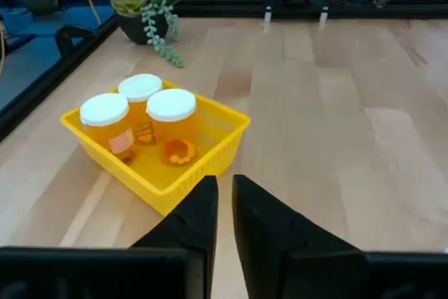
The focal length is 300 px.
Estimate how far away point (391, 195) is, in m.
0.266
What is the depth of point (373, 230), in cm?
24.2
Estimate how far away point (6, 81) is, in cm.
227.3
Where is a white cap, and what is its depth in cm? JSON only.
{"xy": [171, 105], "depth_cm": 27.4}
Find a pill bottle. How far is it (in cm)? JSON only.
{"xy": [105, 108], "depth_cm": 27.8}
